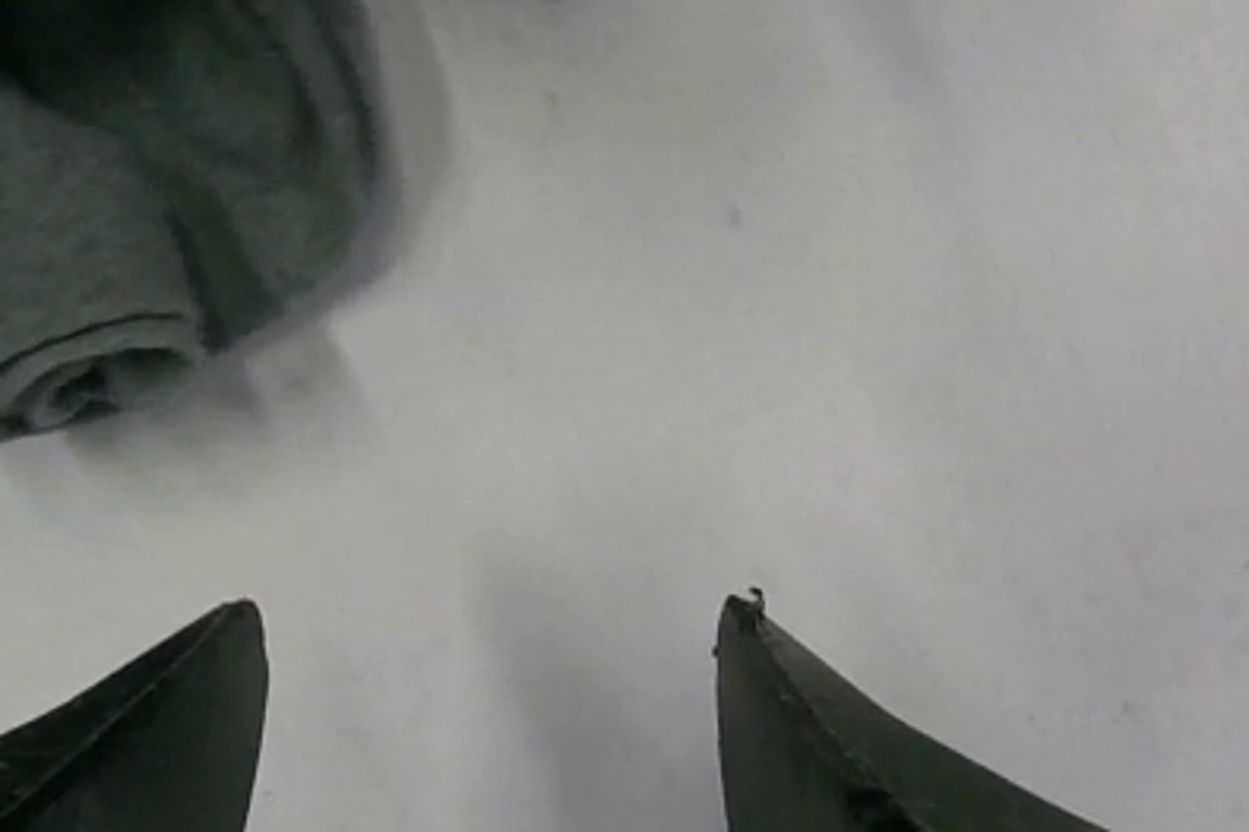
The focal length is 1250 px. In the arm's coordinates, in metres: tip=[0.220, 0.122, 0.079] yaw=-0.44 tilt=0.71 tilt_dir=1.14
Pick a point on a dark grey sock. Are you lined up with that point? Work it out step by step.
Dark grey sock: pixel (175, 4)
Where the gripper would land, going straight down: (505, 516)
Offset right in the image ≈ -0.049 m
Offset up in the image ≈ 0.084 m
Image right, in the arm's axes = (cos(yaw), sin(yaw)) = (cos(-0.44), sin(-0.44)) = (0.905, -0.426)
Image up, in the arm's axes = (-sin(yaw), cos(yaw)) = (0.426, 0.905)
Move = offset right * image right + offset up * image up = -0.049 * (0.905, -0.426) + 0.084 * (0.426, 0.905) = (-0.009, 0.097) m
New position = tip + move = (0.220, 0.122) + (-0.009, 0.097) = (0.211, 0.219) m
Length of the move = sqrt((-0.009)^2 + 0.097^2) = 0.097 m
Lined up (within 0.02 m)? 0.097 >= 0.02, so no
